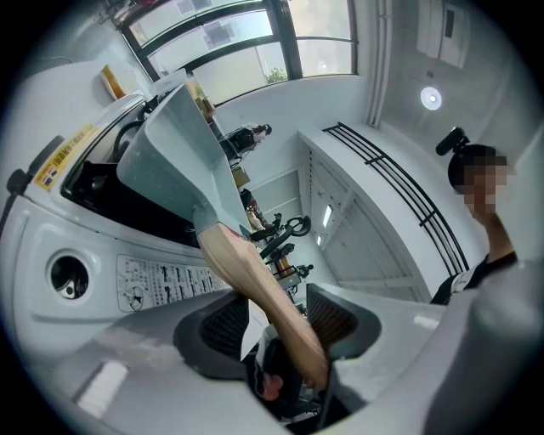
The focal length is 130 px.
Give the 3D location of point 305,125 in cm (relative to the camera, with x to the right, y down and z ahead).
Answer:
(76.5, -227.0, 266.8)

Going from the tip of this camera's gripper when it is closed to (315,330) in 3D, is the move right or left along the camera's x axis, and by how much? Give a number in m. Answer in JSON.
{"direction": "right", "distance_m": 0.022}

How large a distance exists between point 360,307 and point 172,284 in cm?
13.5

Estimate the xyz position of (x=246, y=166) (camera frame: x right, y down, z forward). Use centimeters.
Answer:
(-71.0, -135.3, 318.2)

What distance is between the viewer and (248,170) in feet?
10.803

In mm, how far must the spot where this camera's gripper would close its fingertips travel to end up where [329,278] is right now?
5440

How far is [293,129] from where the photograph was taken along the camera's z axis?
268.1cm

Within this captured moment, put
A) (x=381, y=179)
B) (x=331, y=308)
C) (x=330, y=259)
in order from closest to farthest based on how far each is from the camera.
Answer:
(x=331, y=308)
(x=381, y=179)
(x=330, y=259)

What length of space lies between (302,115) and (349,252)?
3836 millimetres

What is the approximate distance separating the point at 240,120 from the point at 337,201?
2.939 m

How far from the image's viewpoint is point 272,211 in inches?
199.97

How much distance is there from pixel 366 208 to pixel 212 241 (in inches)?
110.71

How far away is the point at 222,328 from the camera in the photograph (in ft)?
0.177

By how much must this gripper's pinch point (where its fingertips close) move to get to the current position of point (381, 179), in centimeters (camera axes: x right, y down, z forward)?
(189.7, -74.5, 173.0)

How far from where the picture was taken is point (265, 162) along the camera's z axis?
10.725 ft

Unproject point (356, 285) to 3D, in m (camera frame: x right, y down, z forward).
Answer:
(2.720, 2.203, 3.525)

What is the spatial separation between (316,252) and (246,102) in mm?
5294

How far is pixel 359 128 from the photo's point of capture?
2754mm

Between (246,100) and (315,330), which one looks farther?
(246,100)

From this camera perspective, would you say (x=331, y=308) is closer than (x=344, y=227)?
Yes

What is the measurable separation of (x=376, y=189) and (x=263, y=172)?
9.169ft

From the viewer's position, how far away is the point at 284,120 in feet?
7.923

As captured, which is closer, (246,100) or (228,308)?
(228,308)

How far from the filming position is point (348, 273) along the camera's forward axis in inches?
151.28

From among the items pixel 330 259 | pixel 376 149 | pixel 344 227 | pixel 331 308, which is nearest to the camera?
pixel 331 308

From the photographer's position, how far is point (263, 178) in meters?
3.719

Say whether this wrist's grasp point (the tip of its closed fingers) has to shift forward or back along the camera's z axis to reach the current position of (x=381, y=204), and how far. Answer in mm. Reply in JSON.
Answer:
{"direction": "forward", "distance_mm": 1507}
